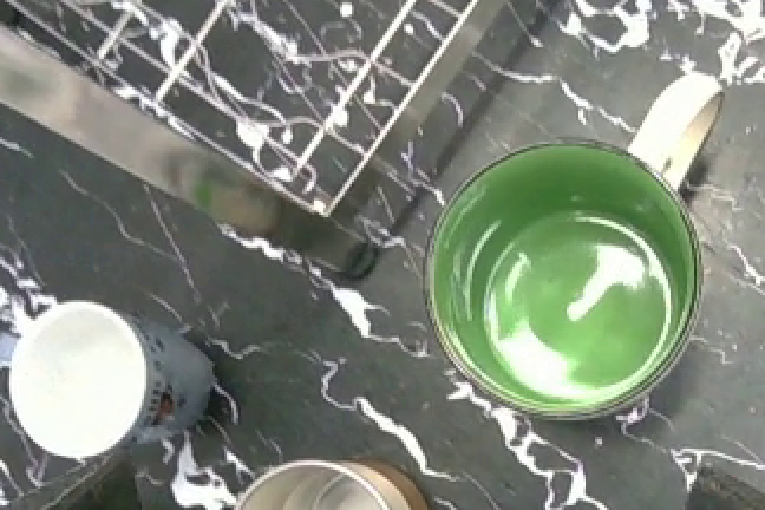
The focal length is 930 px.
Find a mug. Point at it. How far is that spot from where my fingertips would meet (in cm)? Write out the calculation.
Where the fingertips would meet: pixel (405, 485), depth ≈ 14.9 cm
Mug: pixel (107, 378), depth ≈ 40.4 cm
Ahead = object depth - fingertip depth = 40.4 - 14.9 = 25.5 cm
Right of the fingertips ≈ -13.3 cm
Down from the fingertips ≈ -1.4 cm
Straight-line distance = √(ahead² + right² + down²) = √(25.5² + (-13.3)² + (-1.4)²) = 28.8 cm
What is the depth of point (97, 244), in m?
0.507
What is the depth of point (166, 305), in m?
0.495
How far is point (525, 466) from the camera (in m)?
0.445
